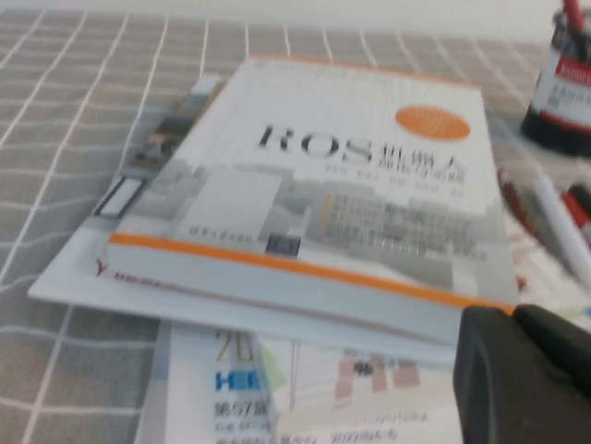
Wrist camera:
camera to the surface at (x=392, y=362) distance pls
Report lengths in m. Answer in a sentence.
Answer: The distance from the camera to the surface at (x=392, y=362) comes out to 0.251 meters.
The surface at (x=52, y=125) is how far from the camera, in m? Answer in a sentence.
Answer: The image puts the surface at (x=52, y=125) at a depth of 0.464 meters.
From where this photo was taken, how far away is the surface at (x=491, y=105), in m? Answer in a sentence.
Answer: By my estimate, the surface at (x=491, y=105) is 0.569 meters from the camera.
